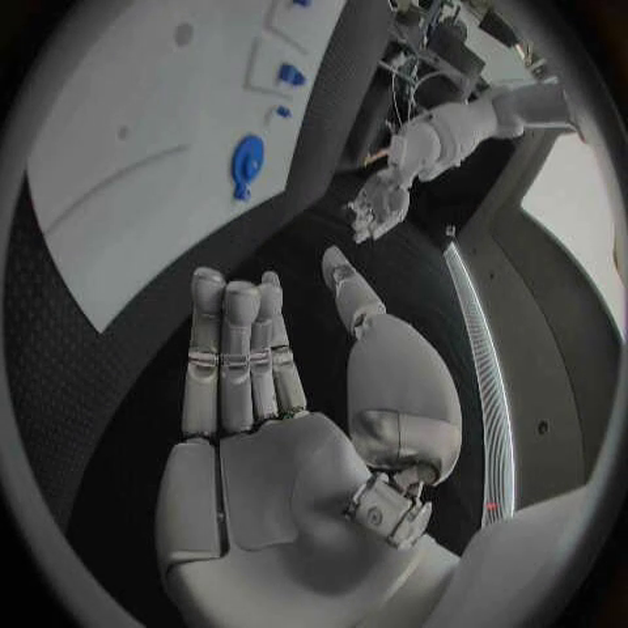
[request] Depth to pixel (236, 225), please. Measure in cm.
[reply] 28.8 cm
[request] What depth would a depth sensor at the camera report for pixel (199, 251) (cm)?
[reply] 23.2 cm
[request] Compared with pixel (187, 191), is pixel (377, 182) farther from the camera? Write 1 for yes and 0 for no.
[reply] 1
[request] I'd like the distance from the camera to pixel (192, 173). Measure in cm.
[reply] 14.7 cm
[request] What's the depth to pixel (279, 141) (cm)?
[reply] 25.4 cm
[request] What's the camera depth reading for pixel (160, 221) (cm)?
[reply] 14.0 cm
